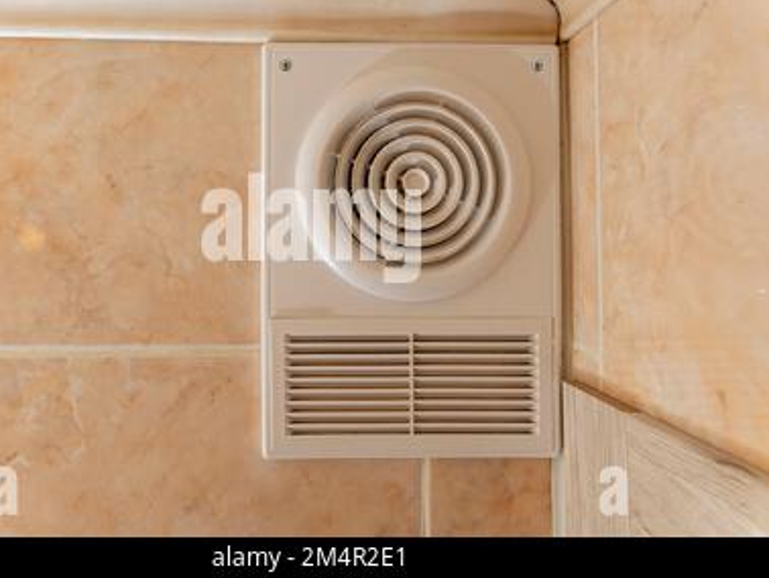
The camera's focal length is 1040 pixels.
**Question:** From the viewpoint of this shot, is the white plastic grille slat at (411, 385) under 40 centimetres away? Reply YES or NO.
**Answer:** NO

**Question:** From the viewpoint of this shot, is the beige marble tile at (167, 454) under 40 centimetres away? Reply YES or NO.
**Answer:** NO

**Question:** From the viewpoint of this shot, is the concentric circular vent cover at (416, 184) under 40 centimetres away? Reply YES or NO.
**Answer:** NO

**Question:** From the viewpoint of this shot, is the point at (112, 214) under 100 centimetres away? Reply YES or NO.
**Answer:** YES

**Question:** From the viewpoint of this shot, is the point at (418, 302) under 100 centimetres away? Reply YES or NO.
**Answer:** YES

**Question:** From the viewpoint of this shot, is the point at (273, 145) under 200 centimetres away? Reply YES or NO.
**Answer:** YES

